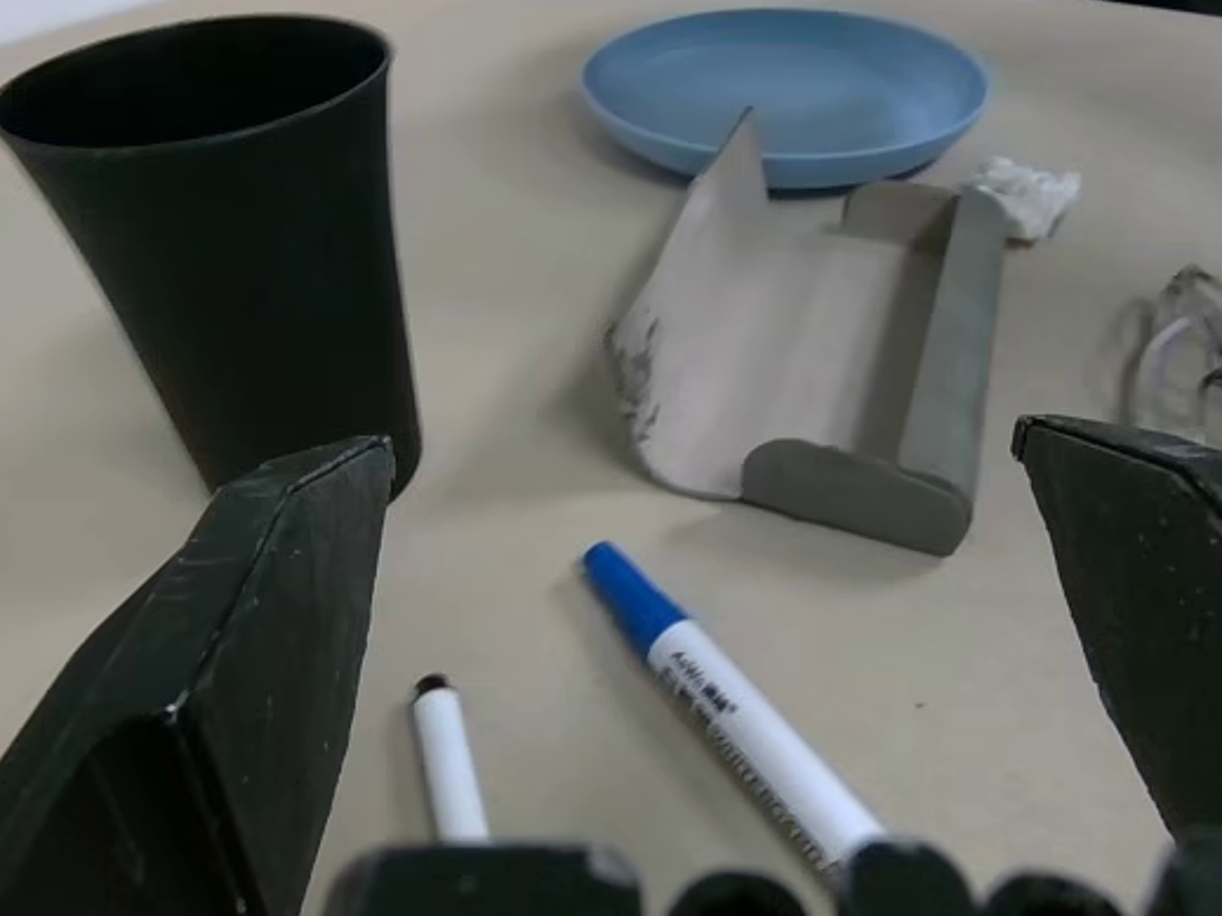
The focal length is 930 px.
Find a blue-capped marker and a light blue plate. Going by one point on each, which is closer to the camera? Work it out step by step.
Blue-capped marker: pixel (778, 764), depth: about 19.5 cm
Light blue plate: pixel (860, 97), depth: about 47.9 cm
Depths: 19.5 < 47.9
Closer: blue-capped marker
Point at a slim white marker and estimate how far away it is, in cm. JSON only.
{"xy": [457, 808], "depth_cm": 19.2}
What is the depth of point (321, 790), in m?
0.075
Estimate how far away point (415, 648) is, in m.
0.229
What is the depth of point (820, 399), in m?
0.293
